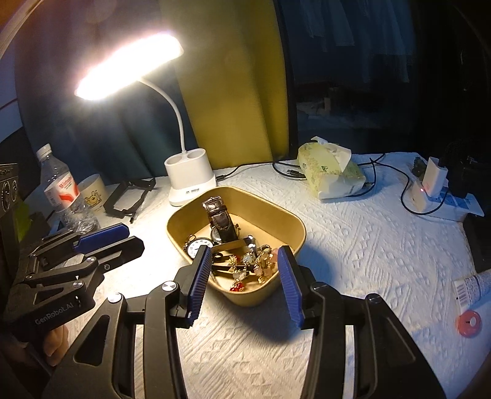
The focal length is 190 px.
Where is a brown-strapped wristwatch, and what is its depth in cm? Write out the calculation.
Pixel: (218, 218)
Edge pixels: (210, 198), (229, 241)
Span in pixels = sqrt((229 - 210)^2 + (241 - 198)^2) = 47 px
True span ≈ 5.6 cm
Depth = focal length * true span / span in pixels = 190 * 5.6 / 47 = 22.6 cm
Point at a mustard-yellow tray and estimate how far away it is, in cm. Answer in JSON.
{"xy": [273, 226], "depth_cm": 23.7}
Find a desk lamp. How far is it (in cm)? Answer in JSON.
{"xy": [190, 172], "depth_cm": 36.1}
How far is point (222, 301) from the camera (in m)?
0.19
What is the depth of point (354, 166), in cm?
27.8
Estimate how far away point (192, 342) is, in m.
0.15
